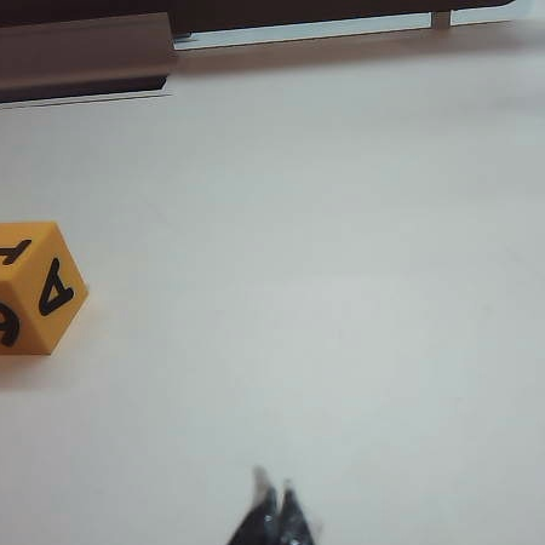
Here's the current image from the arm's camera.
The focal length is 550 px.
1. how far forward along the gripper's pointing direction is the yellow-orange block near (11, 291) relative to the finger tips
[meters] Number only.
0.156
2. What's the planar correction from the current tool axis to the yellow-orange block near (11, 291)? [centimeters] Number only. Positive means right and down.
-14.4, 5.5
